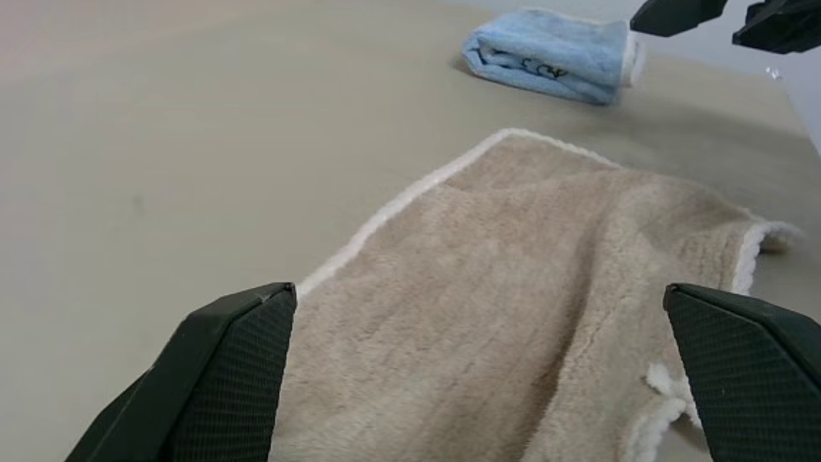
how long is the thing, the blue towel
Measure in cm.
Answer:
14.6
